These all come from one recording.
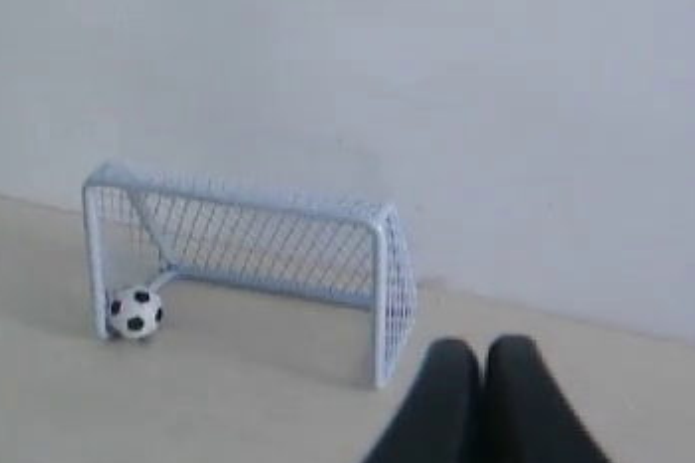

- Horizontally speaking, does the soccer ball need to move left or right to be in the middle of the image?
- right
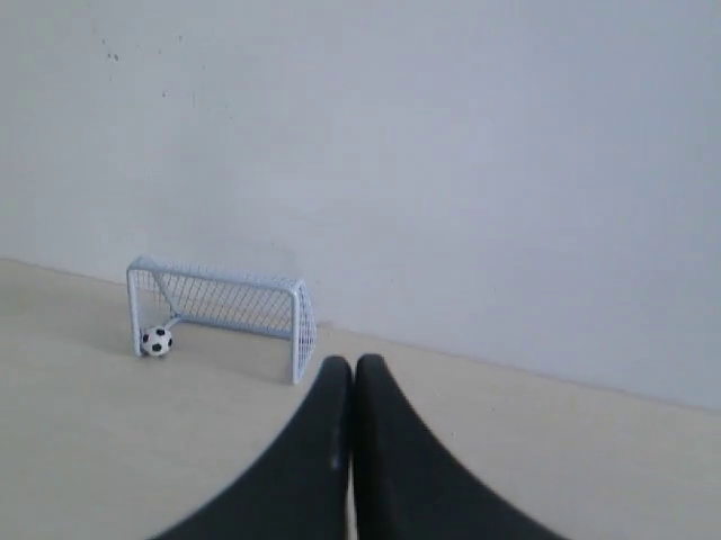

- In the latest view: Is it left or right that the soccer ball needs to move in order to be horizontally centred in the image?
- right
